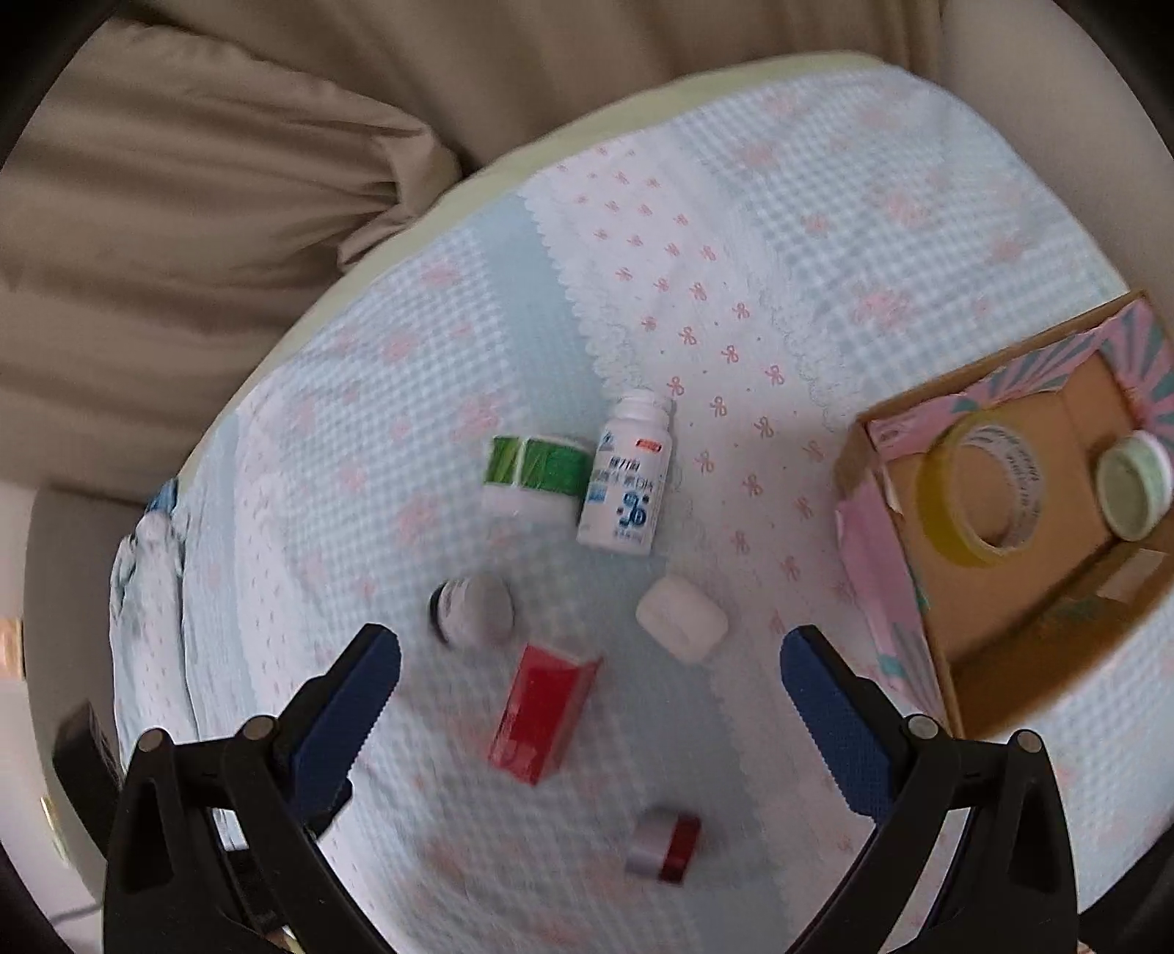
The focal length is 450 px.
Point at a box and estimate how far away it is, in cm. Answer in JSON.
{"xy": [548, 693], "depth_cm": 27.8}
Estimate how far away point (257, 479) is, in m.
0.524
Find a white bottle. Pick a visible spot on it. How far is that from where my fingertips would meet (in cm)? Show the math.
Where the fingertips would meet: at (591, 625), depth ≈ 12.9 cm
White bottle: at (625, 492), depth ≈ 27.9 cm
Ahead = object depth - fingertip depth = 27.9 - 12.9 = 15.0 cm
Right of the fingertips ≈ 2.2 cm
Down from the fingertips ≈ -4.3 cm
Total distance = √(ahead² + right² + down²) = √(15.0² + 2.2² + (-4.3)²) = 15.8 cm
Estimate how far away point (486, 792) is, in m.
0.316
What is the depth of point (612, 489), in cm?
28.1
